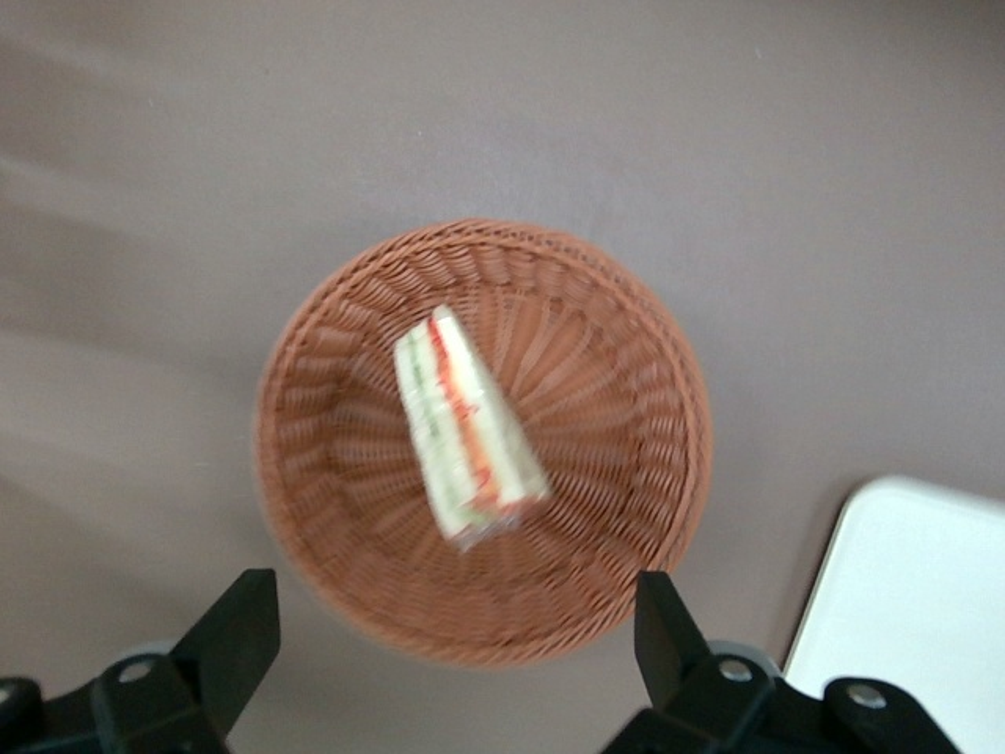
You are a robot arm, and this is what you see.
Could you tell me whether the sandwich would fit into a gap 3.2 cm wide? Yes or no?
no

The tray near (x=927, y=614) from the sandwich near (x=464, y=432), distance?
around 39.3 cm

